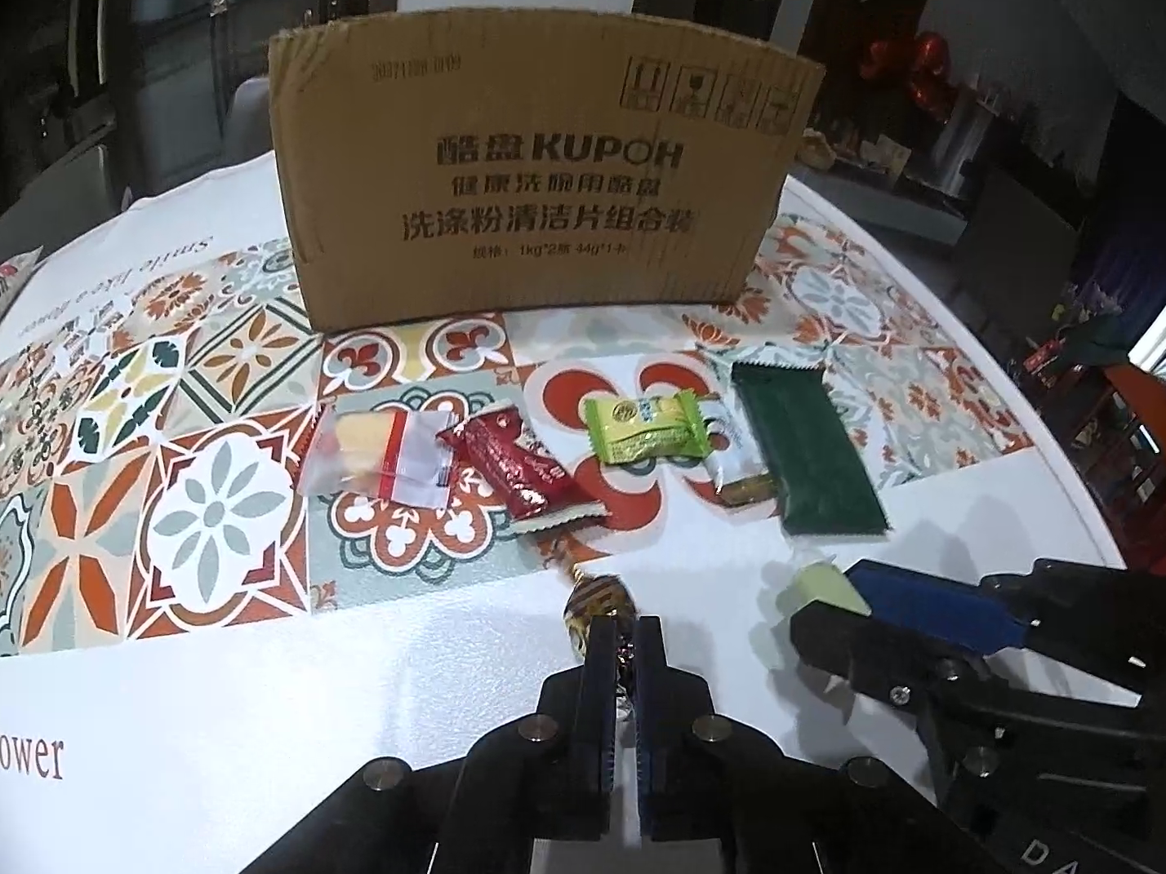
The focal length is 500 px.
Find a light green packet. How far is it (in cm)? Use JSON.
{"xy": [646, 425], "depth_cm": 19.0}
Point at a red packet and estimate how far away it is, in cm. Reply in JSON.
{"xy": [521, 468], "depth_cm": 16.1}
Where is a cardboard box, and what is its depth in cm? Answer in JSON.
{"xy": [539, 169], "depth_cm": 17.0}
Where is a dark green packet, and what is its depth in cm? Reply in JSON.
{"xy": [804, 446], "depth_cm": 20.0}
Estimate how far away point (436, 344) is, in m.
0.215
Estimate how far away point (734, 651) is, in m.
0.159
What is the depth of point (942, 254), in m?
2.406
